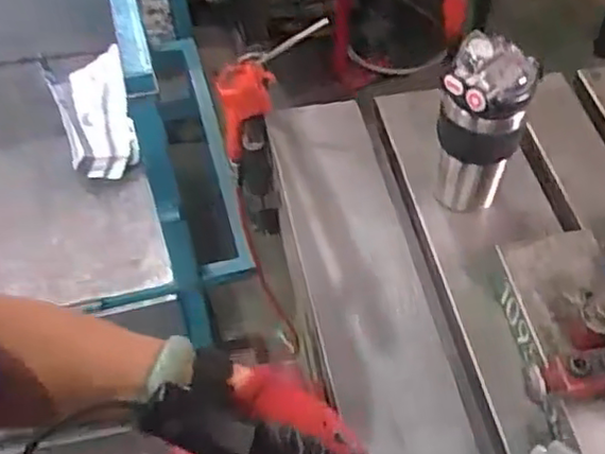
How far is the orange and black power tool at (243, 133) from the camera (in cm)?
84.4
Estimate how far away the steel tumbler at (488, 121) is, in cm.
69.5
